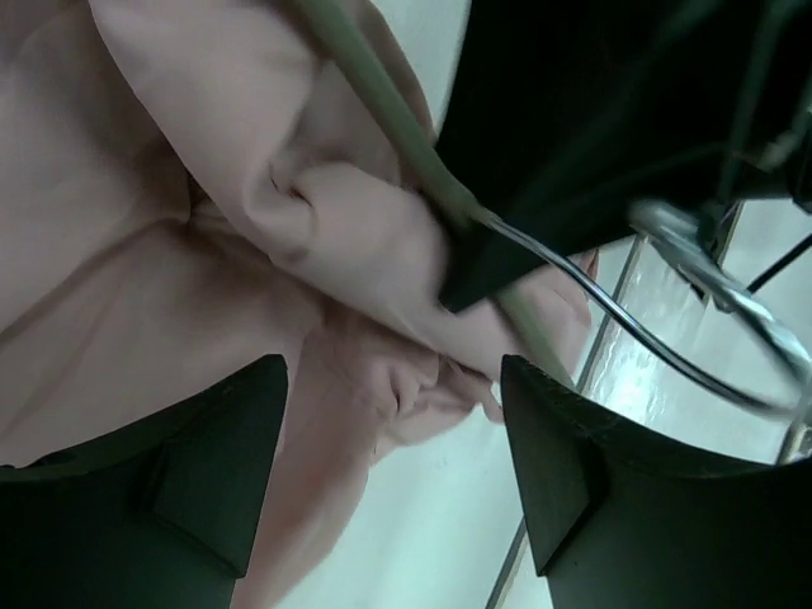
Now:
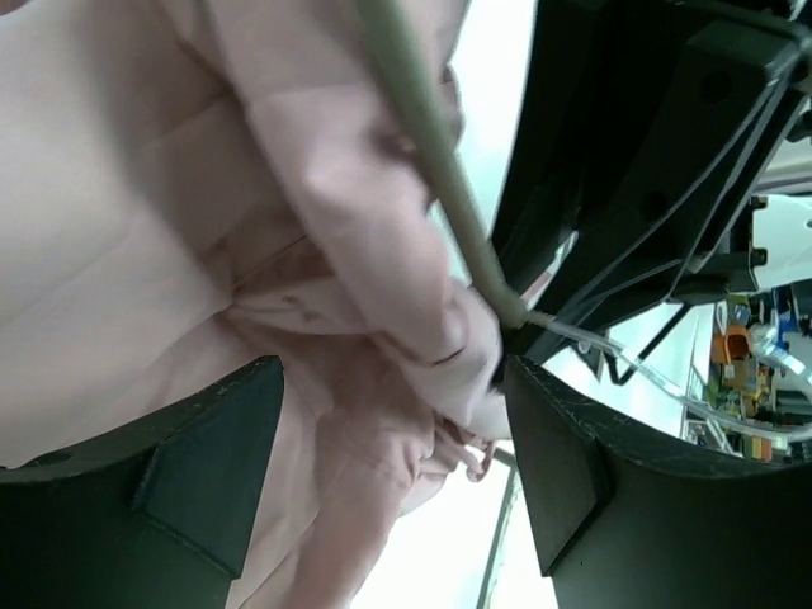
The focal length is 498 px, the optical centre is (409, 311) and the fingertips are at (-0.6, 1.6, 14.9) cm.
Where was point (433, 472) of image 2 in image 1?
[445, 403]
